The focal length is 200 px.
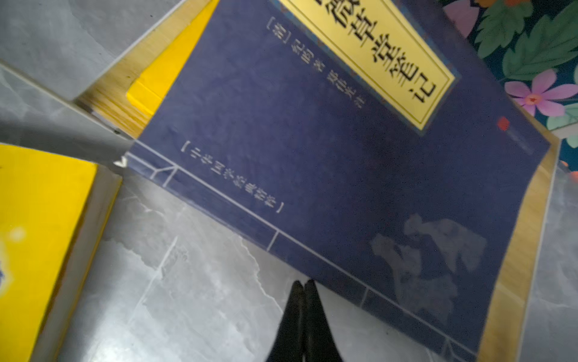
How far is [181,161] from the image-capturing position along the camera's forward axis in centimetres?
8.4

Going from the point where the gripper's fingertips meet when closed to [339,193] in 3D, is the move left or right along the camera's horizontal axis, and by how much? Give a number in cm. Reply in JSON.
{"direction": "right", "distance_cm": 1.9}

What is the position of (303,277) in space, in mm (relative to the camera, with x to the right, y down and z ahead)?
(1, 68, 145)

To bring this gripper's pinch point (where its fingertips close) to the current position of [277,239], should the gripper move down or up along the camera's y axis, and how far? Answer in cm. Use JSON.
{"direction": "up", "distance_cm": 2.4}

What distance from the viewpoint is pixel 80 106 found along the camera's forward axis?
0.325 feet

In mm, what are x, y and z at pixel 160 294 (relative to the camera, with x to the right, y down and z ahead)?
(-86, 68, 123)

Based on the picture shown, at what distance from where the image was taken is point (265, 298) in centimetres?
13.7

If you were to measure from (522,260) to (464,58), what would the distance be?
0.14 meters

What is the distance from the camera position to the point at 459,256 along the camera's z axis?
0.11 metres

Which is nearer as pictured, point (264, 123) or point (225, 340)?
point (264, 123)

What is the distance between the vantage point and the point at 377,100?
0.344 ft

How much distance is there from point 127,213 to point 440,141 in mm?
190

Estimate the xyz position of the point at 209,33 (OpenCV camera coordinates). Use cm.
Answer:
(-4.0, -5.7, 8.7)

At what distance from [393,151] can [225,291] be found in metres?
0.13

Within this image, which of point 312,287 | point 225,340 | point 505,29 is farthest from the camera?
point 505,29

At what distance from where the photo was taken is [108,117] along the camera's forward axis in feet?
0.33

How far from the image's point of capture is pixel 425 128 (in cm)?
11.0

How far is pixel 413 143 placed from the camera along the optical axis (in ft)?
0.36

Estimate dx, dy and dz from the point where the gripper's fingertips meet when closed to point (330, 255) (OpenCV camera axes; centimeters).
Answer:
(1.4, -1.6, -0.1)

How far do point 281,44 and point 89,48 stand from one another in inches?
5.67

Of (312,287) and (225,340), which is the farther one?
(225,340)

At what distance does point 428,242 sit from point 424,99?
7.1 centimetres

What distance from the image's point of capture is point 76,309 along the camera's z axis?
11.3 cm

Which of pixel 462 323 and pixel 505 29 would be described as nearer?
pixel 462 323

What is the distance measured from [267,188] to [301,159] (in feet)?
0.07

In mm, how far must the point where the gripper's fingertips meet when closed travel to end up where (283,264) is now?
51

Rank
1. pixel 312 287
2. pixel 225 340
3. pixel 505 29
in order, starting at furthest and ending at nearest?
pixel 505 29 → pixel 225 340 → pixel 312 287
